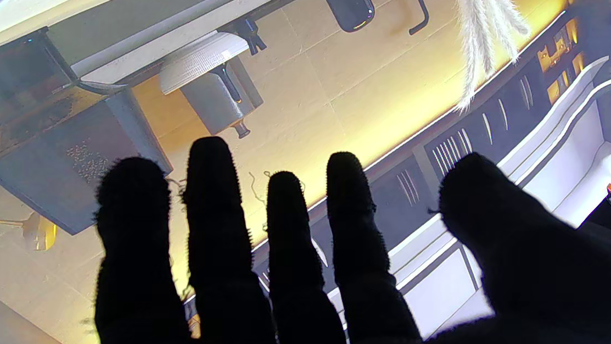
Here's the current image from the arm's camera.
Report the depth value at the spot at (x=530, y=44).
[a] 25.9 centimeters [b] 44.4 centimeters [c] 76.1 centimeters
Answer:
[c]
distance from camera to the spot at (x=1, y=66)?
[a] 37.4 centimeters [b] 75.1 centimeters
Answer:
[a]
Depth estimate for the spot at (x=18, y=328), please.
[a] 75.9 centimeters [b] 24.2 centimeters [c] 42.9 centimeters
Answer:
[c]
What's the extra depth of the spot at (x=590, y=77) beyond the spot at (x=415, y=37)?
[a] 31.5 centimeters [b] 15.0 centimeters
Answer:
[a]
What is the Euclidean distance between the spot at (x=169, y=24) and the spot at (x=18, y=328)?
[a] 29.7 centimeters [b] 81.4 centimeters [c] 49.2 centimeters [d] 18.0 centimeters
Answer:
[c]
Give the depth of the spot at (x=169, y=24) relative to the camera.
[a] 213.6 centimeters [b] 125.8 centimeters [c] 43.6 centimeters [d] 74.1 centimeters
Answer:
[c]
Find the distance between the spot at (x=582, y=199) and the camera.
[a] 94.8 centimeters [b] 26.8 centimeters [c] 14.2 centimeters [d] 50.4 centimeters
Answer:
[a]
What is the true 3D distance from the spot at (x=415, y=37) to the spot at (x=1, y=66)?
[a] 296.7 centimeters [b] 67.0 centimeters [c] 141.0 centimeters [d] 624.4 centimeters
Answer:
[b]
